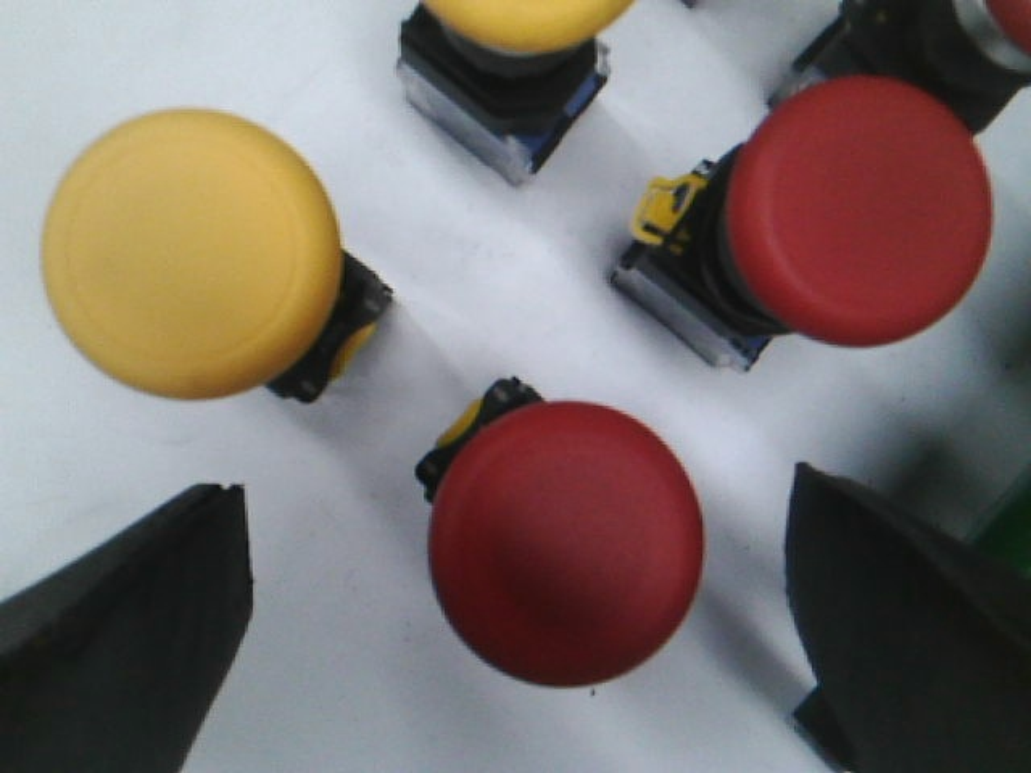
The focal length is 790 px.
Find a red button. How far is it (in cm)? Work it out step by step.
Location: (567, 527)
Endpoints: (567, 403), (567, 685)
Span in the image = 685 - 403 = 282 px
True span: about 3.8 cm
Depth = focal length * true span / span in the image = 790 * 3.8 / 282 = 10.6 cm
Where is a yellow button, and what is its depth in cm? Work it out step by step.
Location: (190, 237)
Endpoints: (42, 253), (340, 253)
Span in the image = 340 - 42 = 298 px
True span: about 3.8 cm
Depth = focal length * true span / span in the image = 790 * 3.8 / 298 = 10.1 cm
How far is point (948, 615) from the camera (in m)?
0.07
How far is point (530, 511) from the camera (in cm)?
10.8
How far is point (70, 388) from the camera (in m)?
0.17
